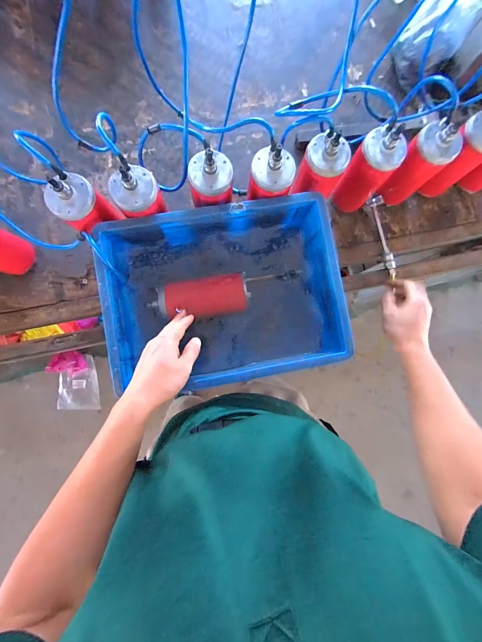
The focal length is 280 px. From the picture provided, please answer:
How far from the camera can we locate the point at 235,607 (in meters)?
0.18

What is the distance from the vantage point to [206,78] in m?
0.65

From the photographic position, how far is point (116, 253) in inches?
19.88

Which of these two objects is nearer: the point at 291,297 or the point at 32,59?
the point at 291,297

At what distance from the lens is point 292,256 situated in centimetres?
55.4

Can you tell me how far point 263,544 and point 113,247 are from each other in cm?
47.7

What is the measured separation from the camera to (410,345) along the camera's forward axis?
48.1 centimetres

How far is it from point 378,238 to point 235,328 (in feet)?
1.27

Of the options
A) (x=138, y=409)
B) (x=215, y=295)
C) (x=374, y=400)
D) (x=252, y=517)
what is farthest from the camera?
(x=374, y=400)

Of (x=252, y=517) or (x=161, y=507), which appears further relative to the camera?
(x=161, y=507)

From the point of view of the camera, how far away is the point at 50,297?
0.60 m

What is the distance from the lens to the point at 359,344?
1.34 meters

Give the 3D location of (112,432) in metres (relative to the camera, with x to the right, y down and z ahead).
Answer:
(-0.158, 0.137, 0.353)

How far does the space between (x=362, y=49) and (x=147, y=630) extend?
101.7 cm

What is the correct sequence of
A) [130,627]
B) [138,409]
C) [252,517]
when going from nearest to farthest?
[130,627]
[252,517]
[138,409]

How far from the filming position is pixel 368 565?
19.1cm

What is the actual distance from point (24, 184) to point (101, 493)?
633 millimetres

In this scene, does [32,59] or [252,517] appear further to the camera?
[32,59]

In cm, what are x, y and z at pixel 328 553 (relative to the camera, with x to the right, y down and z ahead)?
(6.1, 16.2, 20.0)

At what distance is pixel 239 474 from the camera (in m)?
0.29

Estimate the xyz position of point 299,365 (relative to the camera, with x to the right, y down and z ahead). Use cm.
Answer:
(9.9, 7.4, 47.8)

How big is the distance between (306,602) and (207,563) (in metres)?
0.07

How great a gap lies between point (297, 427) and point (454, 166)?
0.64 meters
